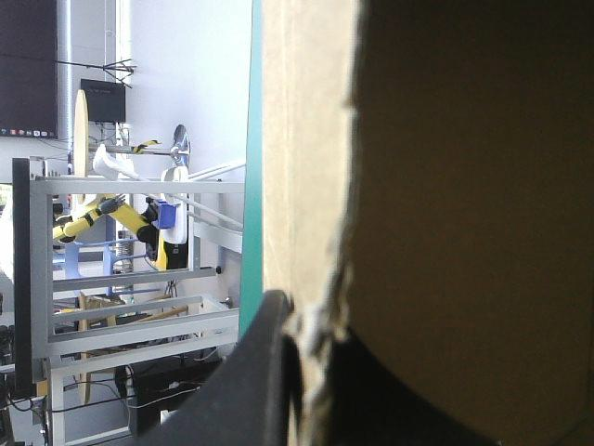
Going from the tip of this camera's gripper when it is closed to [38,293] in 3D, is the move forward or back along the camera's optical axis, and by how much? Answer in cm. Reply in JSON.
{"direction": "forward", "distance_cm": 93.7}

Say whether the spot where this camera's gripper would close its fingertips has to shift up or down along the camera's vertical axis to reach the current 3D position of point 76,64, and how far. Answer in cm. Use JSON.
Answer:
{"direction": "up", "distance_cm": 92.9}

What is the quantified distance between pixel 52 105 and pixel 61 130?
166 mm

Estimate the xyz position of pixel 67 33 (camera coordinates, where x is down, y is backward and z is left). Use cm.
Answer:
(-108.3, -302.1, 147.3)

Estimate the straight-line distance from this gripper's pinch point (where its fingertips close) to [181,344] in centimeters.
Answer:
135.2

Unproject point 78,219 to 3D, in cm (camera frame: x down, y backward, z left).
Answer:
(7.7, -180.0, 83.7)

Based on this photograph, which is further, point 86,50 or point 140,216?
point 86,50

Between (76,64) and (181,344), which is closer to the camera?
(181,344)

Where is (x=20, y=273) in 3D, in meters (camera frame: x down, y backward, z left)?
(0.164, -1.029, 0.605)

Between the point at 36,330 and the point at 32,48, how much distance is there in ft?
8.276

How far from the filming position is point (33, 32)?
294.8 cm

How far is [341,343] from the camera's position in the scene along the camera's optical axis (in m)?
0.087

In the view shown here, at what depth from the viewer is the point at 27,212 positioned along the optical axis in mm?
1057

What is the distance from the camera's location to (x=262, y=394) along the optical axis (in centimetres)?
7.1

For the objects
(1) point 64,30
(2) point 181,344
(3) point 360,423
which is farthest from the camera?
(1) point 64,30

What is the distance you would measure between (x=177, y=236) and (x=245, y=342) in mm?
1768

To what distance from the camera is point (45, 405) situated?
107.0 centimetres

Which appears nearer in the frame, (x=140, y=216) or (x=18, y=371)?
(x=18, y=371)

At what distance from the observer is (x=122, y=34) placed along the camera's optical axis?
3217mm

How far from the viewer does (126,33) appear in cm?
321.6

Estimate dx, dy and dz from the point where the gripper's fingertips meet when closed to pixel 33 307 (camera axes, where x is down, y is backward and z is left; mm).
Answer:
(211, -928, 588)

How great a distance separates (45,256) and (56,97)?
2308 mm

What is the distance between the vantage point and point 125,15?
3230 millimetres

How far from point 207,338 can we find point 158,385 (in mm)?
195

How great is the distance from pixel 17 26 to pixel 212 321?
2.536 meters

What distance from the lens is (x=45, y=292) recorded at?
1.067 meters

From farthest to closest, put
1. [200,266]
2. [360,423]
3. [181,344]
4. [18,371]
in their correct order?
[200,266] → [181,344] → [18,371] → [360,423]
